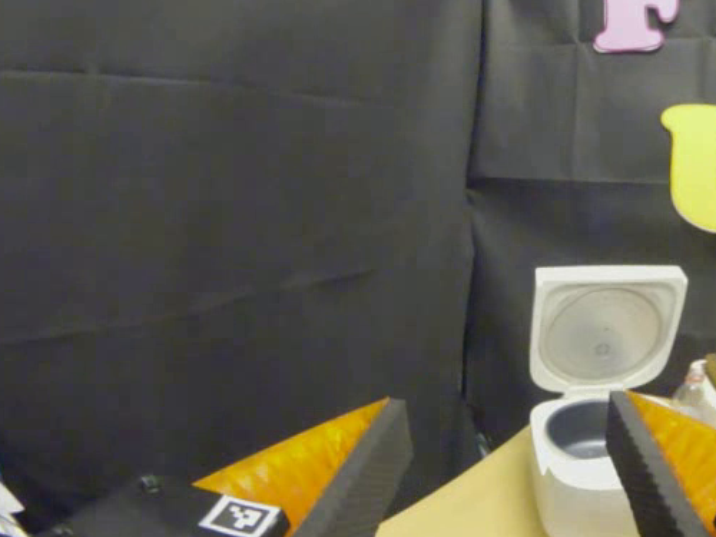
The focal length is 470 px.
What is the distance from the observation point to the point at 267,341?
869mm

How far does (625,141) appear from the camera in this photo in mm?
920

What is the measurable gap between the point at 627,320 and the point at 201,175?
0.769m

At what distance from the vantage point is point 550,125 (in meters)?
1.056

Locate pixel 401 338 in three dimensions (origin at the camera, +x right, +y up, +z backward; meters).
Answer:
(0.100, -0.196, -1.120)

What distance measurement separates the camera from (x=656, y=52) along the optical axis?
82.5cm

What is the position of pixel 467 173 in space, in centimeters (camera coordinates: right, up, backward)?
(30.2, 29.9, -122.1)

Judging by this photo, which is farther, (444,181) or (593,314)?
(444,181)

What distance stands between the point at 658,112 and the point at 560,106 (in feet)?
0.875

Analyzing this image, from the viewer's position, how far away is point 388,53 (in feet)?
3.152

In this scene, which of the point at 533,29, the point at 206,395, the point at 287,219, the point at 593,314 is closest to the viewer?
the point at 593,314

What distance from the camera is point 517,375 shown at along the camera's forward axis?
1265mm

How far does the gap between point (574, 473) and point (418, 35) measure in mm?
1120

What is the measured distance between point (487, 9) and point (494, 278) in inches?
37.00

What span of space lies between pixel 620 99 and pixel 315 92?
741 mm

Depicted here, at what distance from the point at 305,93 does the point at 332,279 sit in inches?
16.88

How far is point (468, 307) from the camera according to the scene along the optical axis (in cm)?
131.9

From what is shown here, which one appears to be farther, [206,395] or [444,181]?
[444,181]

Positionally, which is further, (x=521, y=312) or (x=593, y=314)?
(x=521, y=312)

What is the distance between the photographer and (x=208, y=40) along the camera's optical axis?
680 mm

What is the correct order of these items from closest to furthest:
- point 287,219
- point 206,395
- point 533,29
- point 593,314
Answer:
point 593,314 → point 206,395 → point 287,219 → point 533,29

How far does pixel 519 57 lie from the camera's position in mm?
1098

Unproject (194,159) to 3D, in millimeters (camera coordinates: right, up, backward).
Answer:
(-287, 188, -722)
